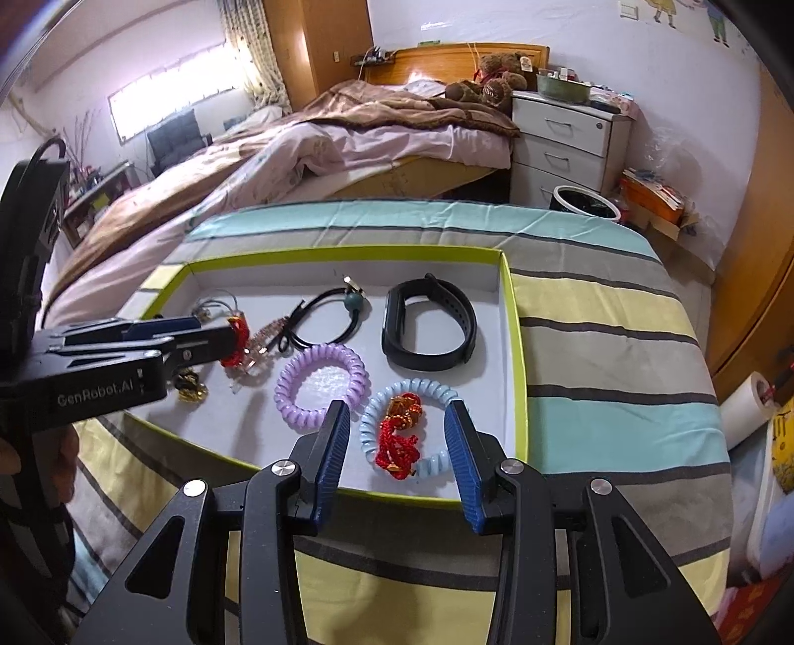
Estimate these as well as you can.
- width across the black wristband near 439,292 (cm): 5.2
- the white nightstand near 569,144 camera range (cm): 78.7
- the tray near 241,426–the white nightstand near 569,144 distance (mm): 1182
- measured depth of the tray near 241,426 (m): 0.156
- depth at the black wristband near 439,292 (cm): 18.9
